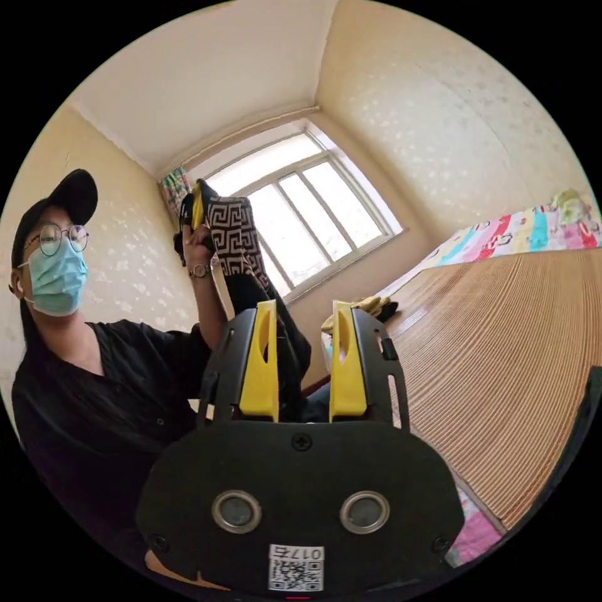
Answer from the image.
<question>Can you tell how far pixel column 335, row 193 is from the camera? Round it.</question>
<answer>Approximately 2.0 metres.</answer>
<question>Give me the depth of pixel column 427, row 214. Round it.</question>
<answer>Approximately 1.6 metres.</answer>
<question>I need the actual distance from pixel column 335, row 193 to pixel column 337, row 170, not the on-screen one. Round it.</question>
<answer>Approximately 0.4 metres.</answer>
<question>Estimate the distance between the camera and pixel column 329, row 295. Round it.</question>
<answer>Approximately 1.9 metres.</answer>
<question>Calculate the distance from pixel column 329, row 295 to pixel column 275, row 167. Round it.</question>
<answer>Approximately 1.9 metres.</answer>
<question>Is the separation between pixel column 292, row 273 and the camera under 4 metres? Reply YES or NO.</question>
<answer>YES.</answer>
<question>For this image, determine the depth of pixel column 292, row 276. Round it.</question>
<answer>Approximately 2.1 metres.</answer>
<question>depth from camera for pixel column 275, row 167
Round it.</question>
<answer>Approximately 2.0 metres.</answer>
